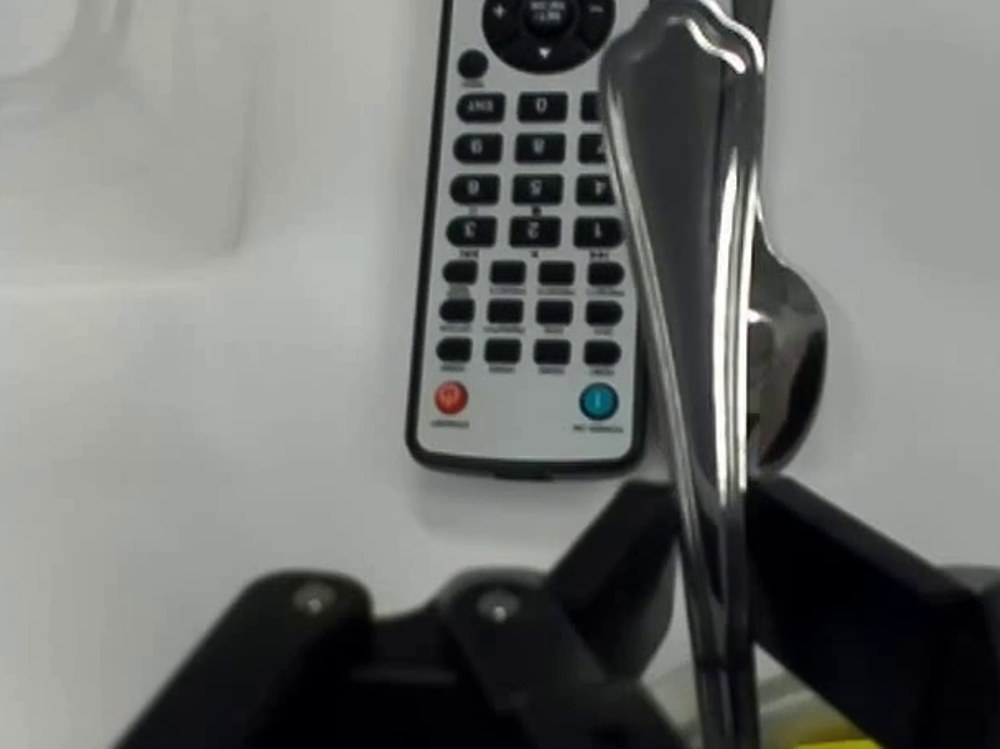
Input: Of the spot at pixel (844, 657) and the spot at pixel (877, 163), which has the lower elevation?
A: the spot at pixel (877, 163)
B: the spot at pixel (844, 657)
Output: A
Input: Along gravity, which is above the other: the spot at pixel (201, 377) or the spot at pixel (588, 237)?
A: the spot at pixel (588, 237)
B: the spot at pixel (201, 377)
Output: A
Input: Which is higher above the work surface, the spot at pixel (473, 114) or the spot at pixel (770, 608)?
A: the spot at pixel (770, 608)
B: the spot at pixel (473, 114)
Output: A
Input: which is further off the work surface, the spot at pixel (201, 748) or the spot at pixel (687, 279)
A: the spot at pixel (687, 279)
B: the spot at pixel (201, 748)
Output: B
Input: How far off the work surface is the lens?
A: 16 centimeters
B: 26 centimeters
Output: B
